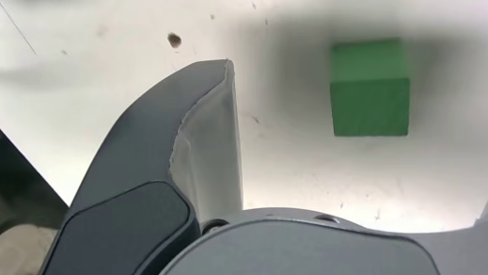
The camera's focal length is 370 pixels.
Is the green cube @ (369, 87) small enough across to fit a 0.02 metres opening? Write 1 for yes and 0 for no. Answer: 0
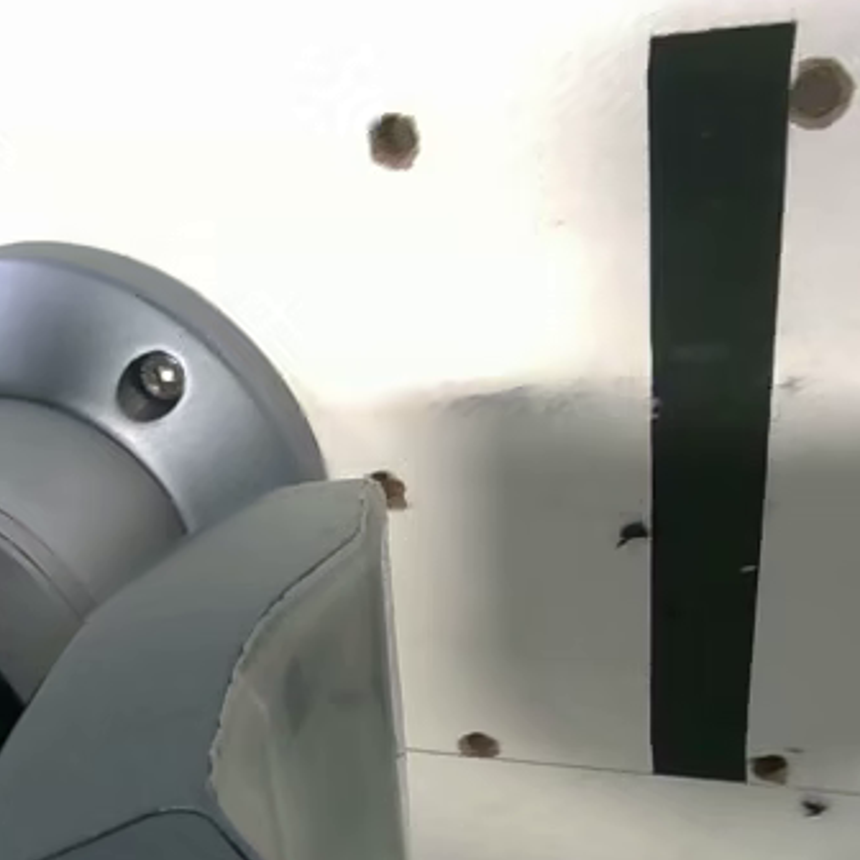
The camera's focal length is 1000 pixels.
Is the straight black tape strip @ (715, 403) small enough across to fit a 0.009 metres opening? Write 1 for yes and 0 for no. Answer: 0
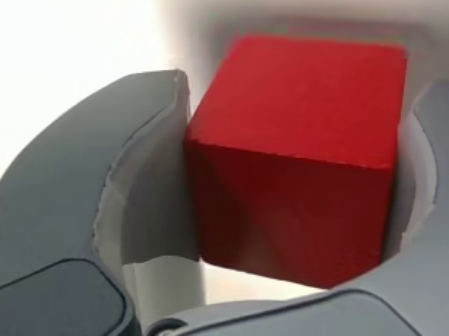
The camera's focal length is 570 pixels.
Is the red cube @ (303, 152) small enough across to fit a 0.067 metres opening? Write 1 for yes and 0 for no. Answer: 1
